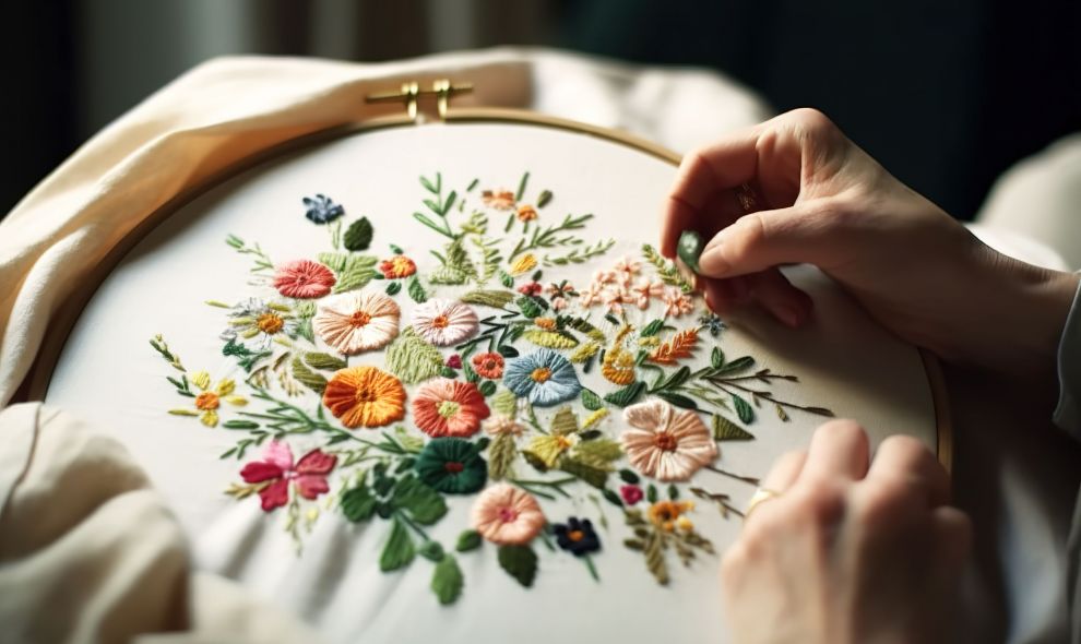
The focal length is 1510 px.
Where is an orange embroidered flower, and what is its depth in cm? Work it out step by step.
Position in the image: (365, 397)
Edge pixels: (323, 392), (404, 402)
Size in pixels = √((404 - 323)² + (402 - 392)²) = 82 px
True size ≈ 2.5 cm
Distance from the camera = focal length × true size / size in pixels = 1510 × 2.5 / 82 = 46.0 cm
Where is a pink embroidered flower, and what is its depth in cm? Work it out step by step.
Position in the image: (288, 474)
Edge pixels: (241, 477), (333, 468)
Size in pixels = √((333 - 241)² + (477 - 468)²) = 92 px
True size ≈ 2.7 cm
Distance from the camera = focal length × true size / size in pixels = 1510 × 2.7 / 92 = 44.3 cm
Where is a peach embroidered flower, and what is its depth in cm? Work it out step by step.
Position in the image: (666, 441)
Edge pixels: (624, 418), (713, 460)
Size in pixels = √((713 - 624)² + (460 - 418)²) = 98 px
True size ≈ 3.0 cm
Distance from the camera = focal length × true size / size in pixels = 1510 × 3.0 / 98 = 46.2 cm
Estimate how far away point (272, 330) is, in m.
0.484
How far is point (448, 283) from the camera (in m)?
0.503
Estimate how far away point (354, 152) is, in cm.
55.2
